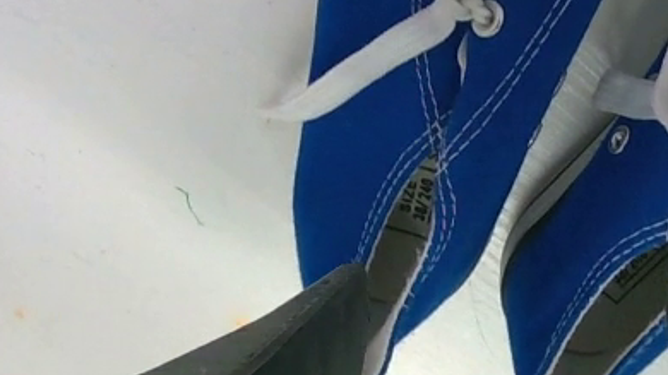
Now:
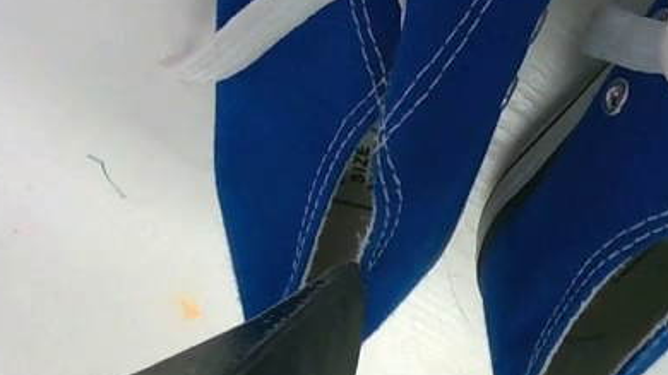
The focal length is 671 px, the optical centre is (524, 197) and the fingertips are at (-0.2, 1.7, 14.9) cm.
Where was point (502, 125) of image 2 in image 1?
[524, 170]
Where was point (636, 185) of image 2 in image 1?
[633, 204]
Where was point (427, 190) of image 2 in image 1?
[475, 207]
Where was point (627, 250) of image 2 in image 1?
[627, 254]
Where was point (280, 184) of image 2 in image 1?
[346, 203]
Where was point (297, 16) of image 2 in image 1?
[377, 71]
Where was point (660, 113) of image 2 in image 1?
[652, 149]
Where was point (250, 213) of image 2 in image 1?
[320, 227]
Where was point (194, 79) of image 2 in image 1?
[287, 118]
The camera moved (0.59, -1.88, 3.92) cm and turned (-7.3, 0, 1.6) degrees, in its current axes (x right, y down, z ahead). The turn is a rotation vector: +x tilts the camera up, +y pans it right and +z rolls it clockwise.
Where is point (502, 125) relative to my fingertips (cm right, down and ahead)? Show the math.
Same point in image 1: (524, 170)
Lens distortion: small
Without the rotation = (524, 170) rotated by (7.3, 0, -1.6) degrees = (522, 83)
Parallax in y = 83 - 125 = -42 px
Pixels from centre = 83 - 197 = -114 px
Depth = (focal length × move down - pixels from centre × move ahead) / parallax = (671 × (-1.88) - (-114) × 3.92) / (-42) = (-1261.48 - (-446.88)) / (-42) = -814.6 / (-42) = 19.4 cm
Right of the camera = (x - centre x) × depth / focal length = (502 - 524) × 19.4 / 671 = -0.6 cm
Down from the camera = (y - centre y) × depth / focal length = (125 - 197) × 19.4 / 671 = -2.1 cm
From the fingertips = (right, down, depth) - fingertips = (-0.6, -2.1, 19.4) - (-0.2, 1.7, 14.9) = (-0.4, -3.8, 4.5) cm
Would closing now pinch that exact spot? no
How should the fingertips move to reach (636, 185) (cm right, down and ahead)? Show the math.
Same point in image 1: (633, 204)
Lens distortion: small
Without the rotation = (633, 204) rotated by (7.3, 0, -1.6) degrees = (633, 115)
Parallax in y = 115 - 185 = -70 px
Pixels from centre = 115 - 197 = -82 px
Depth = (focal length × move down - pixels from centre × move ahead) / parallax = (671 × (-1.88) - (-82) × 3.92) / (-70) = (-1261.48 - (-321.44)) / (-70) = -940.04 / (-70) = 13.4 cm
Right of the camera = (x - centre x) × depth / focal length = (636 - 524) × 13.4 / 671 = 2.2 cm
Down from the camera = (y - centre y) × depth / focal length = (185 - 197) × 13.4 / 671 = -0.2 cm
From the fingertips = (right, down, depth) - fingertips = (2.2, -0.2, 13.4) - (-0.2, 1.7, 14.9) = (2.4, -1.9, -1.5) cm
Would closing now pinch that exact spot? no
